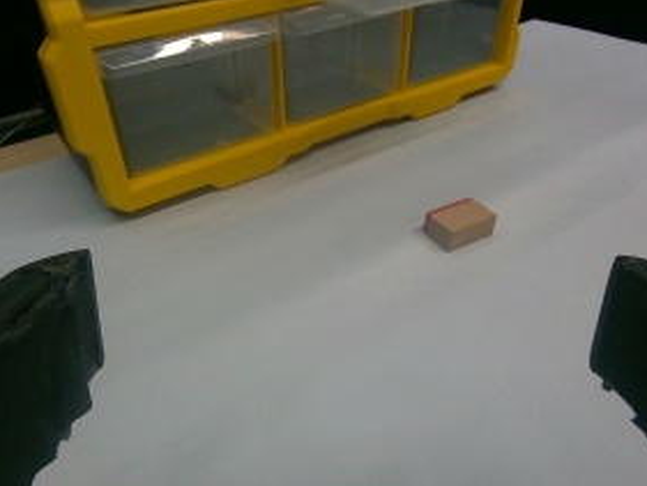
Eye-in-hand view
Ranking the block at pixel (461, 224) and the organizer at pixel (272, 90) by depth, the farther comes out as the organizer.
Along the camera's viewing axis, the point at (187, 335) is 0.25 m out.
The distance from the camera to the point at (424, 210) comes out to 0.34 m.
